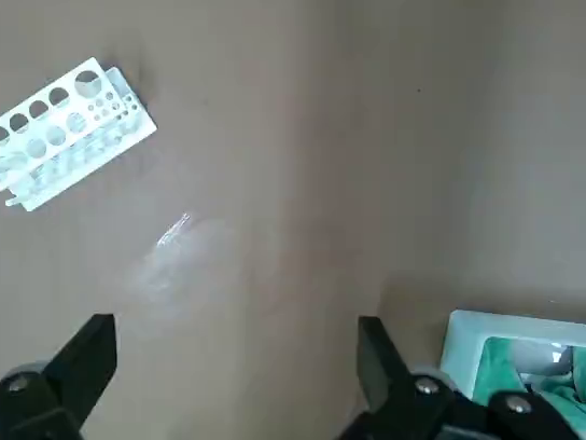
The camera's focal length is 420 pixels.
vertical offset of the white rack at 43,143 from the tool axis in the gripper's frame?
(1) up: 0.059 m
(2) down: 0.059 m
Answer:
(1) up: 0.059 m
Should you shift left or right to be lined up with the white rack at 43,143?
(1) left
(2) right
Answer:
(1) left
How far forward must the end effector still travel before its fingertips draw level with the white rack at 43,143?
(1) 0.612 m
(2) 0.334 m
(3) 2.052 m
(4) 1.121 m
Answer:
(2) 0.334 m
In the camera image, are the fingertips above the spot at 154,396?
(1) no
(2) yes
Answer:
(2) yes
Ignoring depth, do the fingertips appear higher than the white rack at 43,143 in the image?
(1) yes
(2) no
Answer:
(2) no
